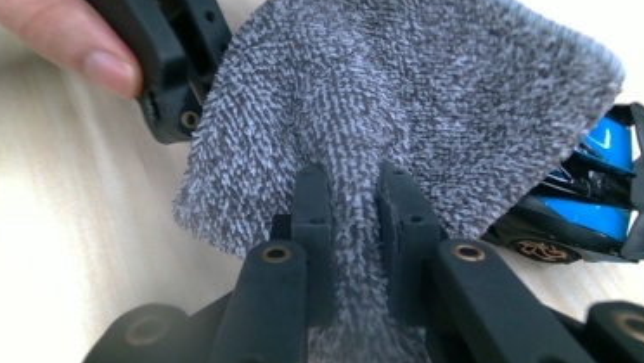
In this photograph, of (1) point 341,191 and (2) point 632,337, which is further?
(1) point 341,191

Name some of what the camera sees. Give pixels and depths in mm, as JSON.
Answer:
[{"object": "cloth", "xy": [400, 76], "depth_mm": 130}, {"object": "car", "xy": [603, 194], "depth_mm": 134}]

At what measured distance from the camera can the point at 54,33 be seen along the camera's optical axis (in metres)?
0.100

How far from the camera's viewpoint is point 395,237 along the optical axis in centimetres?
7.9

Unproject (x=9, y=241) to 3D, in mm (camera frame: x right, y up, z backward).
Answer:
(-123, -24, -146)

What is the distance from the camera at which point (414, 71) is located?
13.2 centimetres

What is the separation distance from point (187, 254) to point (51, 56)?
0.271 ft

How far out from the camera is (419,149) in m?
0.113

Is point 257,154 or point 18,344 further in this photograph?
point 18,344

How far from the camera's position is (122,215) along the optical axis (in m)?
0.153

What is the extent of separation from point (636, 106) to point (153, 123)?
17.2 cm

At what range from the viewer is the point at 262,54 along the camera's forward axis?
113mm

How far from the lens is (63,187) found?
15.5 cm

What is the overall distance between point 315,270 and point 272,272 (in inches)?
0.51

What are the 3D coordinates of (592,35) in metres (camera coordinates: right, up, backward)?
(0.152, 0.082, -0.210)

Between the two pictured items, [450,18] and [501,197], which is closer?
[501,197]

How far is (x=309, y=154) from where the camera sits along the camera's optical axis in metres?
0.106

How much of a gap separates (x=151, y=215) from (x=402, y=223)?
0.382 feet
